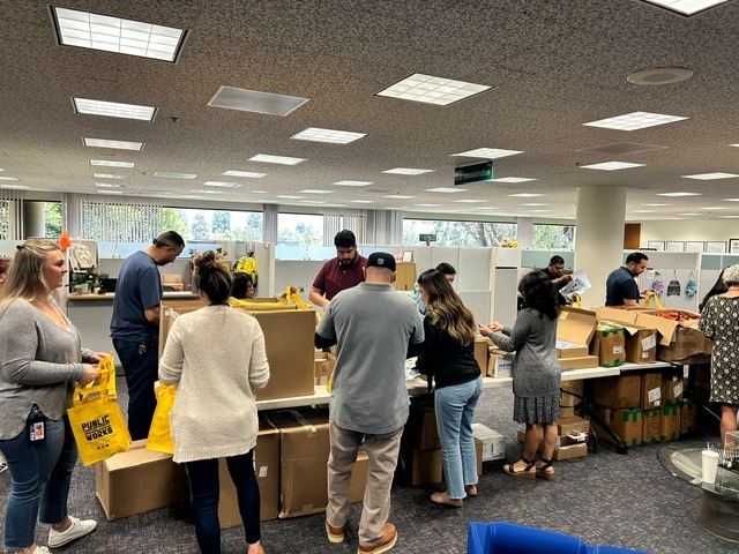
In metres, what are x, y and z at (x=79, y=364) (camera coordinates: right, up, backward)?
(-1.17, -0.35, -2.21)

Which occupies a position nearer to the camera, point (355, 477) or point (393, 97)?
point (355, 477)

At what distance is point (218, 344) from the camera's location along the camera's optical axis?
2.14 meters

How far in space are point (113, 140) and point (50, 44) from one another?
3.10 metres

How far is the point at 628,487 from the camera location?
11.2 feet

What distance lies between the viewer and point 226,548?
259cm

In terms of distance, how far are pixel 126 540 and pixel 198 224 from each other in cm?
1293

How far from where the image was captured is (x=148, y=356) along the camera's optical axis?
326 cm

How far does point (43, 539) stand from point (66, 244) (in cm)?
294

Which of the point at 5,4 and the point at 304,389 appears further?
the point at 304,389

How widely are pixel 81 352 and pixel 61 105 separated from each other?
2.55 m

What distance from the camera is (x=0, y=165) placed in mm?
7918

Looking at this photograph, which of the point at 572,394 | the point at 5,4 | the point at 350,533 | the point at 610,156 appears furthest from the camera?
the point at 610,156

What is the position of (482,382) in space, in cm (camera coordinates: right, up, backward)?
(65, -61, -318)

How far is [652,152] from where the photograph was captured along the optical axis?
5.41 metres

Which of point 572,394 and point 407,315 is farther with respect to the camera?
point 572,394

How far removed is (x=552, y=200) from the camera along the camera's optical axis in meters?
11.4

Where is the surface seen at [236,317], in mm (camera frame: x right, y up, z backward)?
(-529, -163, -2182)

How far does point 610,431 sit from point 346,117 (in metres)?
3.09

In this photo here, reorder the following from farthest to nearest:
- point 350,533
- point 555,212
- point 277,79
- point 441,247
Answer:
point 555,212
point 441,247
point 277,79
point 350,533

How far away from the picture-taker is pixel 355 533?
2.74 m

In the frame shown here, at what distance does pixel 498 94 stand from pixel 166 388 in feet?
8.43

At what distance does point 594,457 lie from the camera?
3.90 metres
